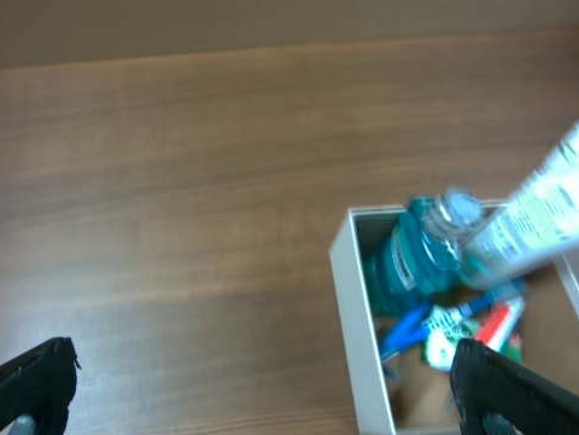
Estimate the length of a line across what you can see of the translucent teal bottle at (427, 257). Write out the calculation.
Real size ≈ 7.0 cm
Edge pixels: (393, 230), (457, 281)
Size in the image = sqrt((457 - 393)^2 + (281 - 230)^2) = 82 px
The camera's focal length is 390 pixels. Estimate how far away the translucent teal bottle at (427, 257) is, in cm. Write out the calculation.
Distance = focal length * real size / size in the image = 390 * 7.0 / 82 = 33.3 cm
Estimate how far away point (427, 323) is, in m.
0.387
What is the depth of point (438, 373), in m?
0.387
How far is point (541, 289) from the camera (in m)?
0.366
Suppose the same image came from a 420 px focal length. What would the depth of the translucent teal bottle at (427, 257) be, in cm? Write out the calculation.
Distance = focal length * real size / size in the image = 420 * 7.0 / 82 = 35.9 cm
